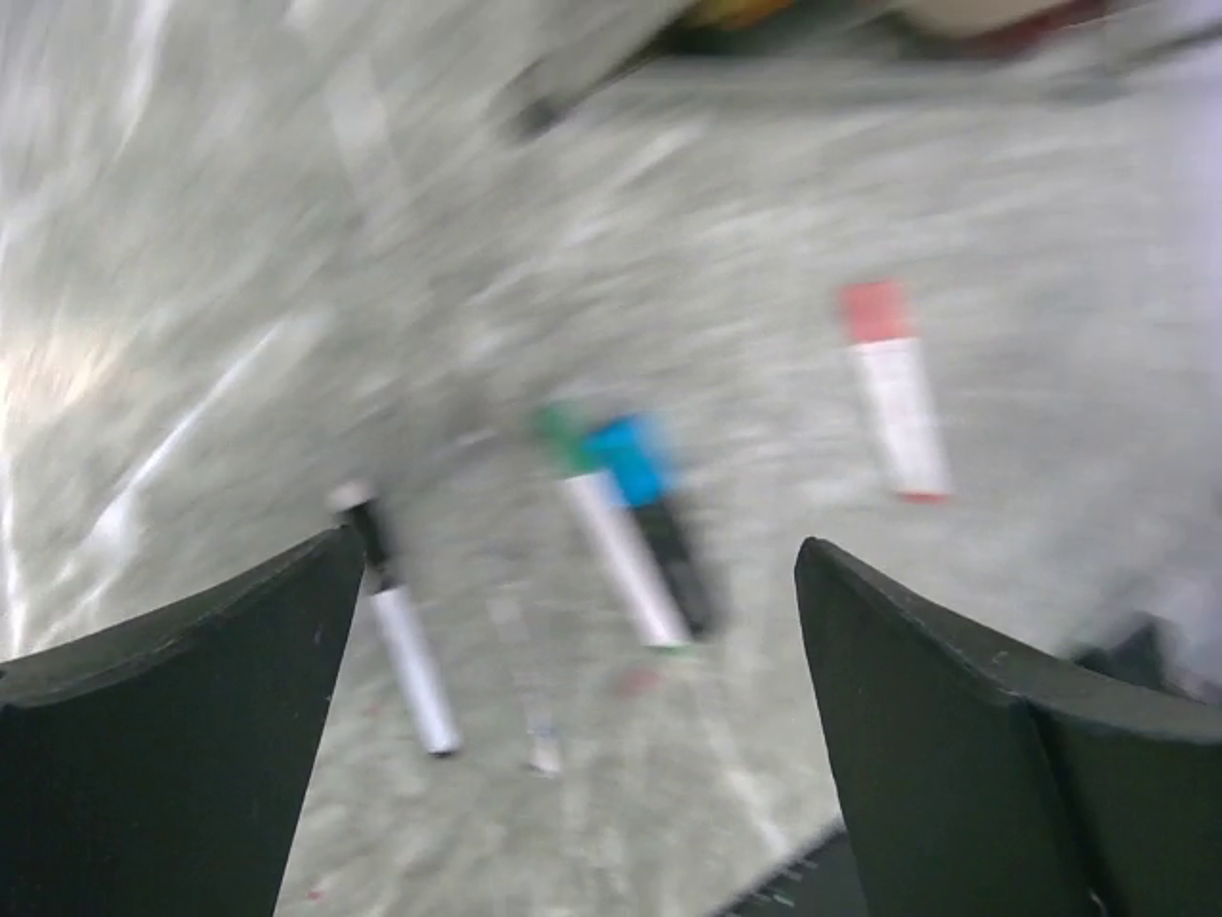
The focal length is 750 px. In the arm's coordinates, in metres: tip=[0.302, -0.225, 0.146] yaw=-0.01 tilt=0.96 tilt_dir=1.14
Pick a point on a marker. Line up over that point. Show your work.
Marker: at (354, 501)
Where the gripper would land: (401, 497)
Gap right in the picture ≈ -0.017 m
Gap up in the picture ≈ -0.001 m
Picture right, in the arm's axes = (cos(yaw), sin(yaw)) = (cos(-0.01), sin(-0.01)) = (1.000, -0.010)
Picture up, in the arm's axes = (-sin(yaw), cos(yaw)) = (0.010, 1.000)
Move = gap right * picture right + gap up * picture up = -0.017 * (1.000, -0.010) + (-0.001) * (0.010, 1.000) = (-0.017, -0.001) m
New position = tip + move = (0.302, -0.225) + (-0.017, -0.001) = (0.285, -0.226) m
Distance to move = sqrt((-0.017)^2 + (-0.001)^2) = 0.017 m
Lined up before moving (within 0.02 m)? 0.017 < 0.02, so yes
